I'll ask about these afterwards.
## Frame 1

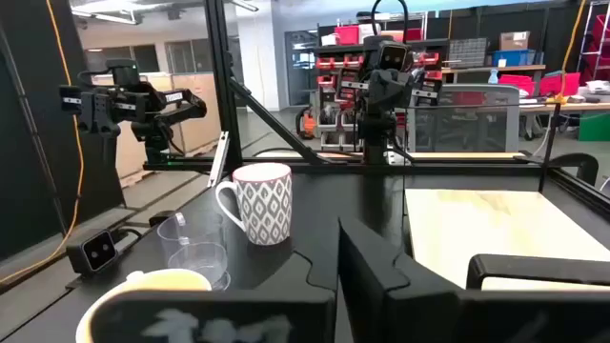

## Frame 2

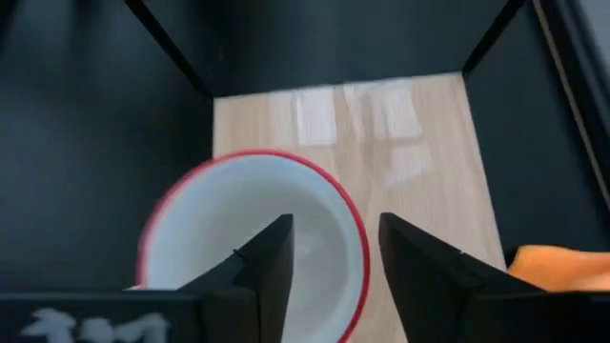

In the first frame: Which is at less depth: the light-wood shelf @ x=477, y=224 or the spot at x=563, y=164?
the light-wood shelf @ x=477, y=224

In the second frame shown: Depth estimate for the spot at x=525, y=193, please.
0.25 m

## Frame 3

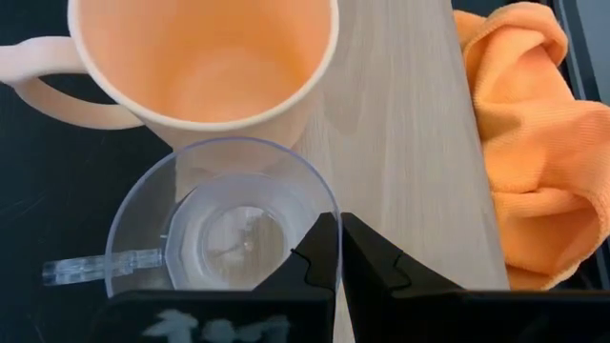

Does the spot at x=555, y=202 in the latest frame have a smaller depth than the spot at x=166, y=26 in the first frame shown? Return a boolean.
true

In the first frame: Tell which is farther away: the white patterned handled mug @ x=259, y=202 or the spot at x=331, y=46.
the spot at x=331, y=46

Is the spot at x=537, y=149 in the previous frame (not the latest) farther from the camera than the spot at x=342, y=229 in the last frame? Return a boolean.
true

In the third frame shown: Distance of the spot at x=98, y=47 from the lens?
0.10 m

